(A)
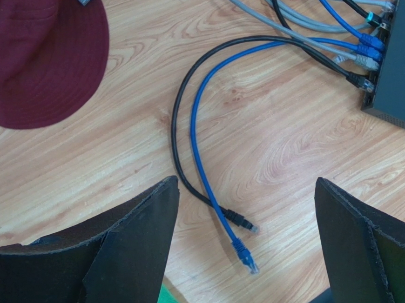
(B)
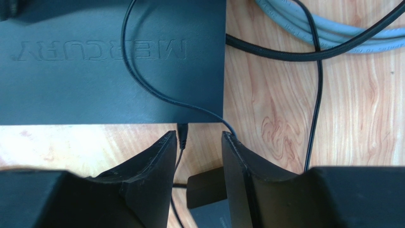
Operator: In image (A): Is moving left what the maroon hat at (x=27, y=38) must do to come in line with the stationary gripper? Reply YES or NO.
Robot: NO
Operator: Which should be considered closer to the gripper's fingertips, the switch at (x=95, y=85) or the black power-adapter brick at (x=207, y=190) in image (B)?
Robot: black power-adapter brick
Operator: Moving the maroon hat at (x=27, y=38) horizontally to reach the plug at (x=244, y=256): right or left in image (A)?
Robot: right
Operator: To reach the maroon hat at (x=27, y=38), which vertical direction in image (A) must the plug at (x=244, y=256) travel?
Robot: up
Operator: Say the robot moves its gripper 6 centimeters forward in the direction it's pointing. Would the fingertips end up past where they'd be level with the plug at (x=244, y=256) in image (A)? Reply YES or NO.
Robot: YES
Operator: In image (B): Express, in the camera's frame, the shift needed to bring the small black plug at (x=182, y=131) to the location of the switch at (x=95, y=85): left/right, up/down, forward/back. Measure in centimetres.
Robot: left by 5.5, up by 3.2, back by 3.1
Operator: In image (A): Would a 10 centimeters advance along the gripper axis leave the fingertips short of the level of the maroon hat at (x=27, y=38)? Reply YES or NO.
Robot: YES
